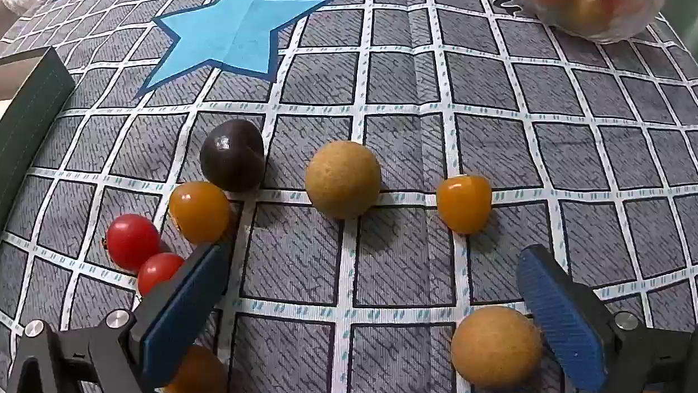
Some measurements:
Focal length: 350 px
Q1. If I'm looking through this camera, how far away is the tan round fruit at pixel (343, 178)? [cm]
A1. Approx. 10.9 cm.

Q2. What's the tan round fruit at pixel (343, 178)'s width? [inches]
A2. Approx. 1.0 in.

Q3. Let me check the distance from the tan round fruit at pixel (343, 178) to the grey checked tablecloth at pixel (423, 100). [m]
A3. Approx. 0.064 m.

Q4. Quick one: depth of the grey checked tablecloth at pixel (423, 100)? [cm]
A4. Approx. 15.5 cm.

